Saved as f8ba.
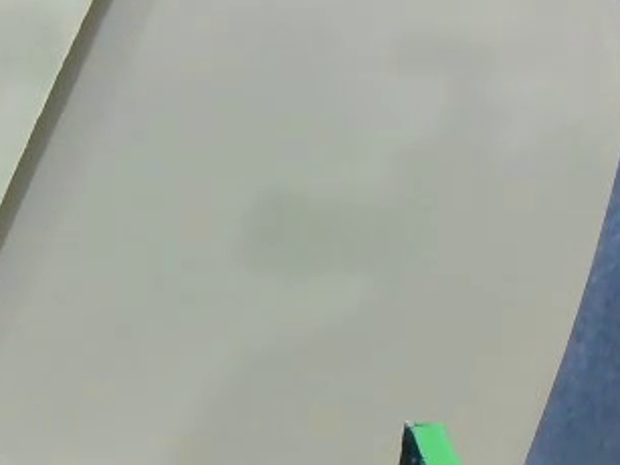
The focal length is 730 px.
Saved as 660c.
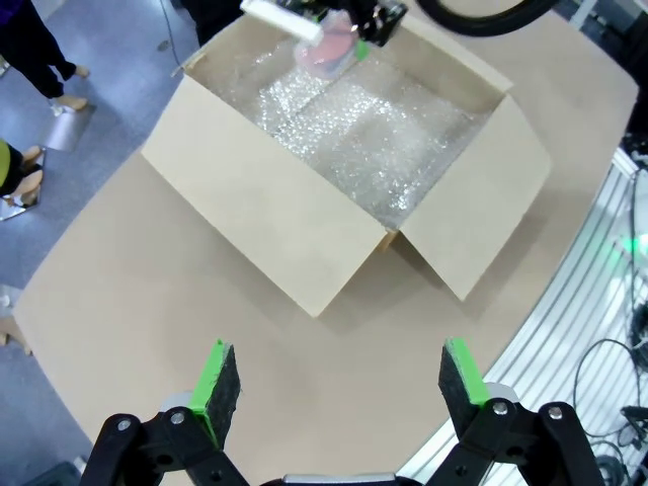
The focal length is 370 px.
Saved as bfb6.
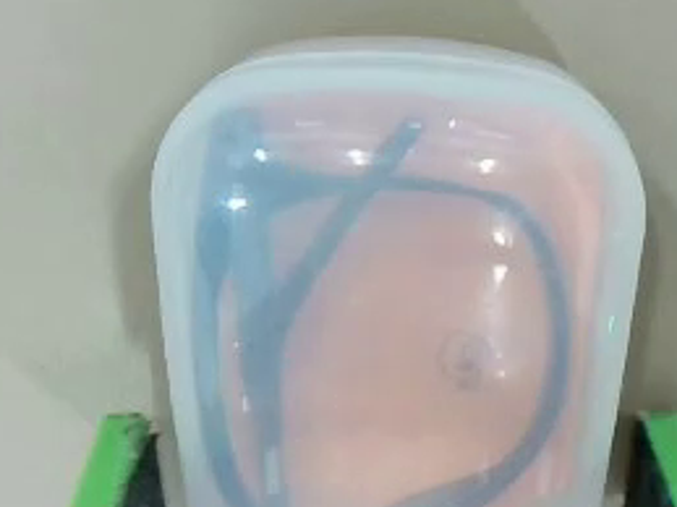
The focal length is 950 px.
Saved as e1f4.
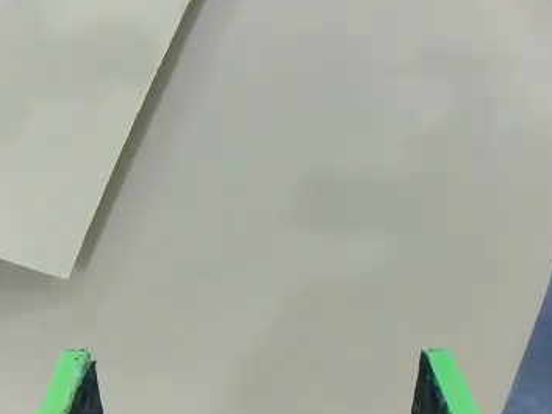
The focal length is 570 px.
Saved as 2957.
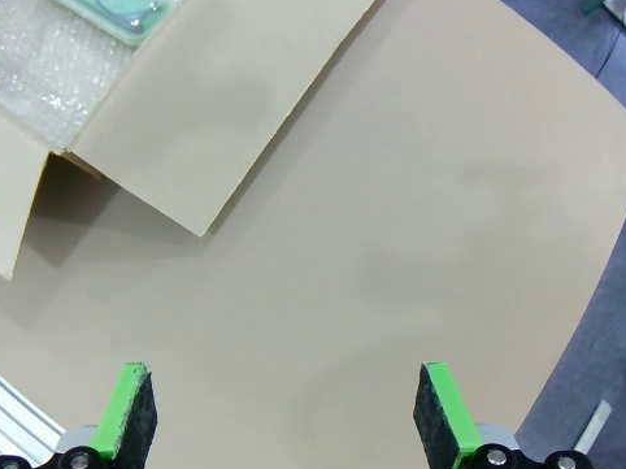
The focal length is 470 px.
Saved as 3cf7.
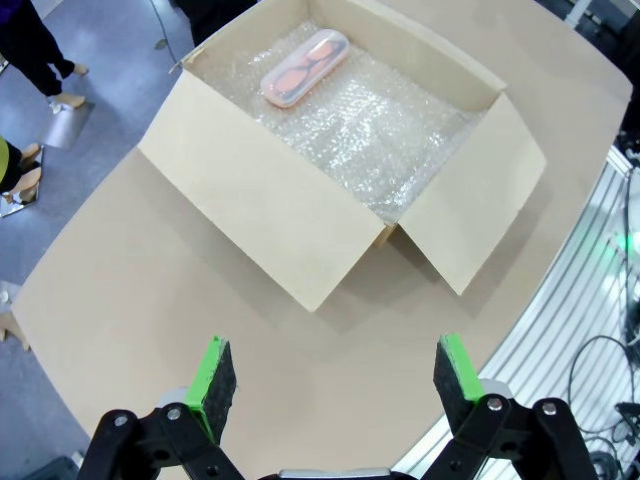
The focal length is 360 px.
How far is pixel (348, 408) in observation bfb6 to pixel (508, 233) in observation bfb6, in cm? 3.3 cm
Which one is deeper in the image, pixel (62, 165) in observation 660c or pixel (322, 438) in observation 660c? pixel (62, 165) in observation 660c
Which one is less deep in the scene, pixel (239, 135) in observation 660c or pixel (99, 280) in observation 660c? pixel (239, 135) in observation 660c
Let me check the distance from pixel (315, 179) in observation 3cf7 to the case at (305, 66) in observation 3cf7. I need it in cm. 23.2 cm
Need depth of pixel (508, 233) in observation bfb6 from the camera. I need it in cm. 11.9 cm
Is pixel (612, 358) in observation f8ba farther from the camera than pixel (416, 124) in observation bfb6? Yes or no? yes
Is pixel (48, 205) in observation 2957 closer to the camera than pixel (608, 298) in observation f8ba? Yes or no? yes
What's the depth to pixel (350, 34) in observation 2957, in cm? 41.7 cm
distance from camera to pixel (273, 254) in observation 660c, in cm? 40.8 cm
